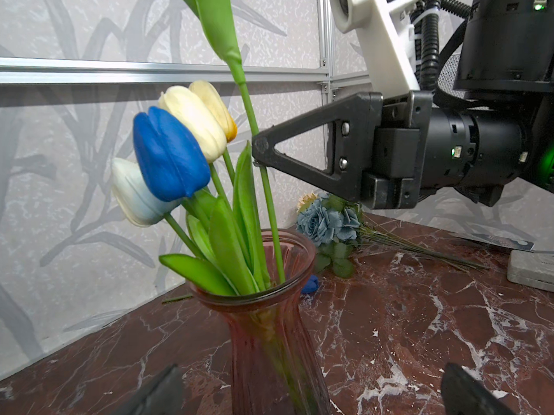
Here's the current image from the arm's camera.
(1) To tow the vase farther from the white tulip at column 143, row 208, which way should the robot drag it, left or right?
(A) left (B) right
Solution: B
(2) Which direction, right or left, do you sweep the blue tulip at column 174, row 166 to get it farther from the gripper, as the camera sees it?
(A) right (B) left
Solution: B
(3) Tracing a straight line with your finger from the vase toward the blue tulip at column 174, row 166, do you move left or right?
(A) left (B) right
Solution: A
(4) In the camera's view, would moving the gripper a little to the left bring it sideways nearer to the white tulip at column 143, row 208?
(A) yes (B) no
Solution: A
